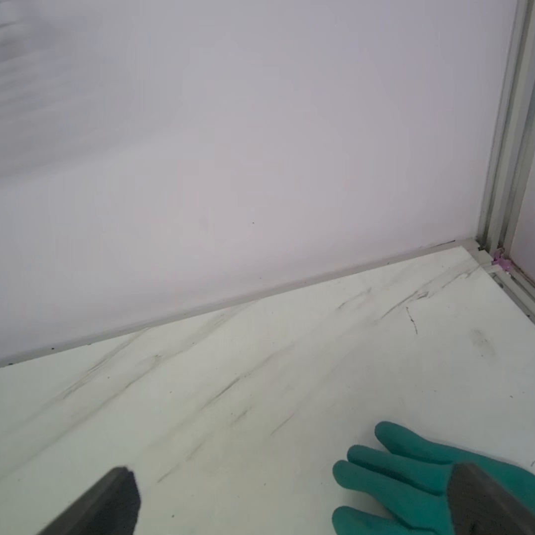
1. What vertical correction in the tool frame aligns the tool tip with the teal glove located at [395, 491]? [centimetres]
The TCP, moving up or down in the gripper's own frame to center on the teal glove located at [395, 491], needs to go 12.8 cm down.
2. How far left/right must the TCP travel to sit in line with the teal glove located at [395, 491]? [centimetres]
For the teal glove located at [395, 491]: 7.2 cm right.
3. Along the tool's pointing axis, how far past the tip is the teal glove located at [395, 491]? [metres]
0.086 m along the approach axis.
